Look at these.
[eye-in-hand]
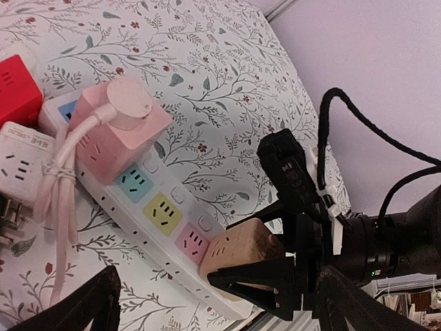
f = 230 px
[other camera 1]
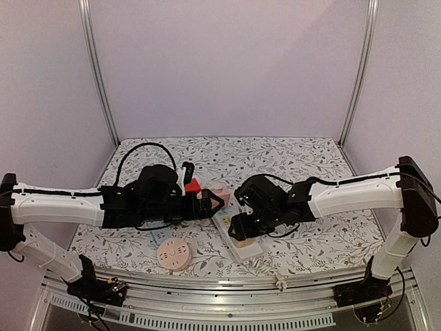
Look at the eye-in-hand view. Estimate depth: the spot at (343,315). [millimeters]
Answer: Maybe 74 millimeters.
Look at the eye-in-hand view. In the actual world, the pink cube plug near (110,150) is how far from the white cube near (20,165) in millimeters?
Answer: I get 80 millimeters.
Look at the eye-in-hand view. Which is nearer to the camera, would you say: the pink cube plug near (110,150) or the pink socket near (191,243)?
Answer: The pink cube plug, I think.
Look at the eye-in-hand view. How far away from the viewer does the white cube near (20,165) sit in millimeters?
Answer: It's 140 millimeters away.
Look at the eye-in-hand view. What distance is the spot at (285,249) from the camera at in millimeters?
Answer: I'd estimate 212 millimeters.
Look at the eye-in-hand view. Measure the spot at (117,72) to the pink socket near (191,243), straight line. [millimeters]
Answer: Somewhere around 239 millimeters.
